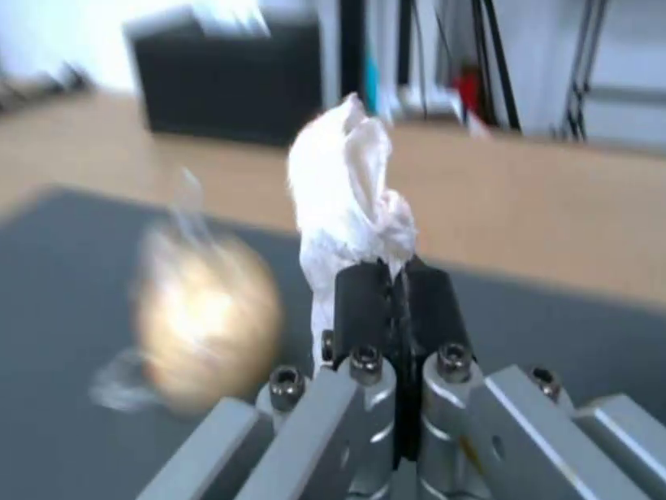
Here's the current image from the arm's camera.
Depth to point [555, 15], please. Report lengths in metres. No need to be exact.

2.23 m.

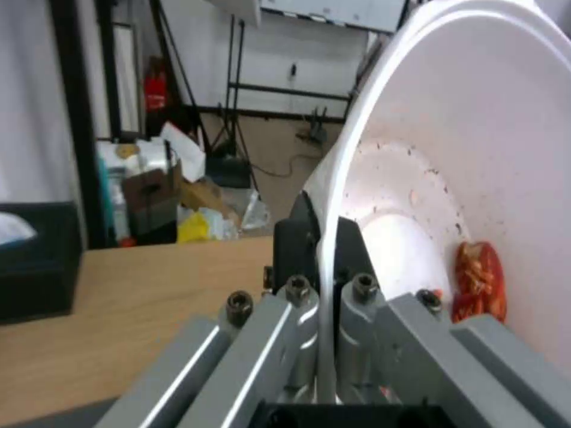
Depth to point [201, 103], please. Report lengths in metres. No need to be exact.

2.77 m.

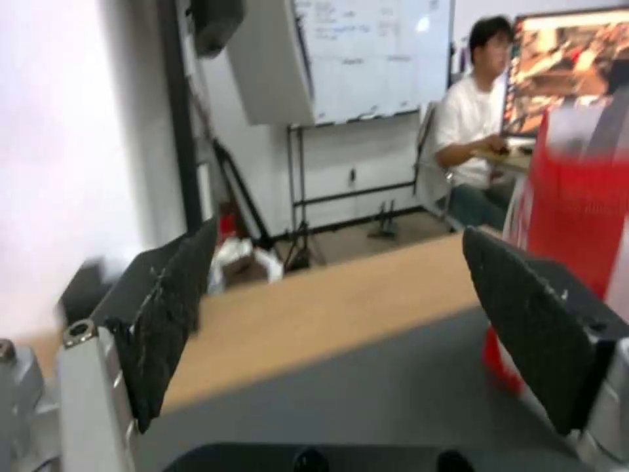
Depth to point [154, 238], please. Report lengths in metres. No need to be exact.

0.72 m.

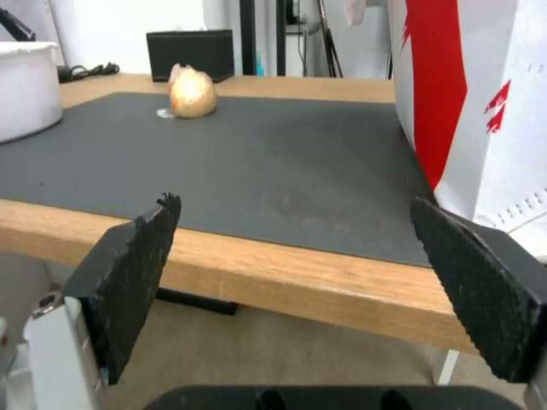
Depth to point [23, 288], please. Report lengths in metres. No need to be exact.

1.09 m.

